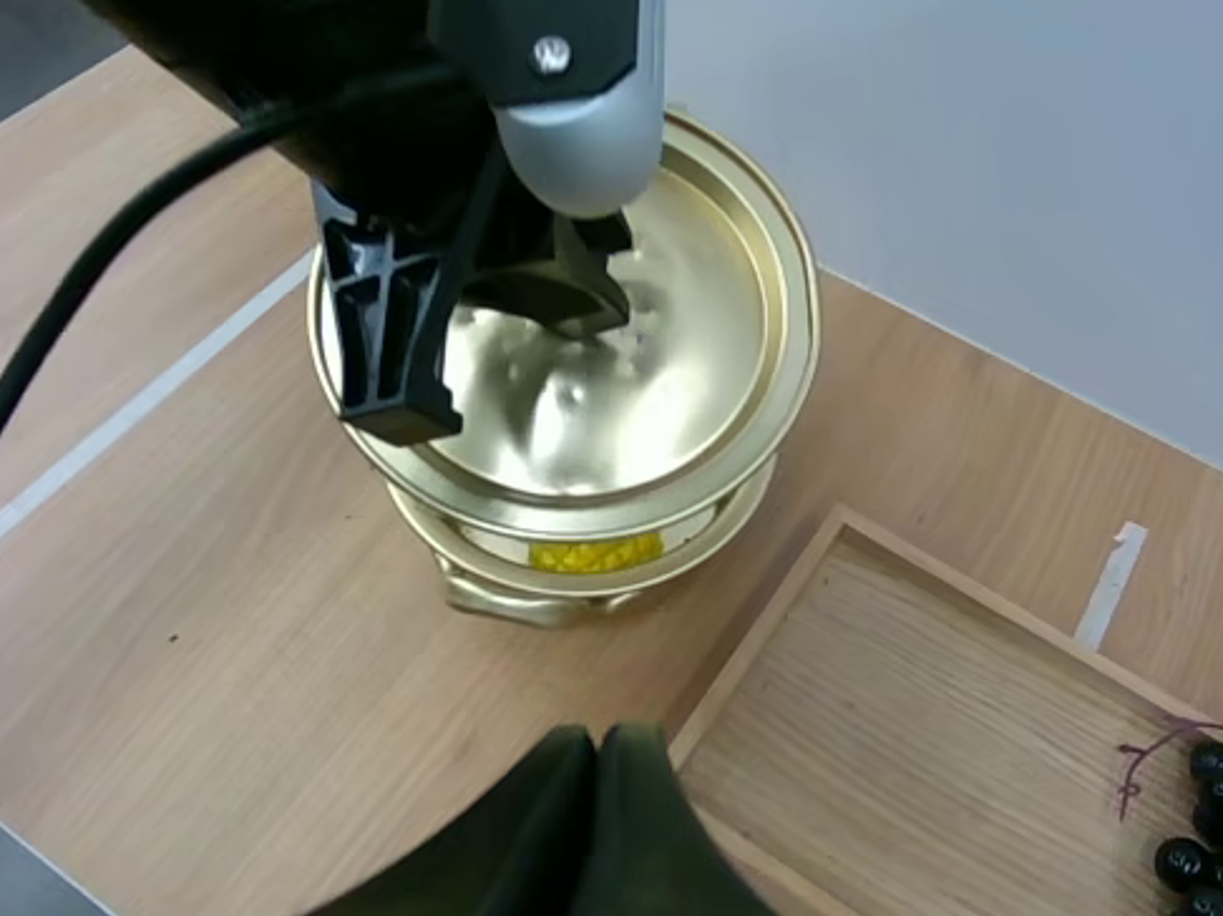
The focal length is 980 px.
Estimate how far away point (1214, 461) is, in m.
0.51
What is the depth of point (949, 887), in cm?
38.4
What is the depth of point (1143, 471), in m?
0.50
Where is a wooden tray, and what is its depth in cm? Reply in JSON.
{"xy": [899, 758], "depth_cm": 40.8}
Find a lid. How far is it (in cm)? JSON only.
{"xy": [597, 436], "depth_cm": 32.2}
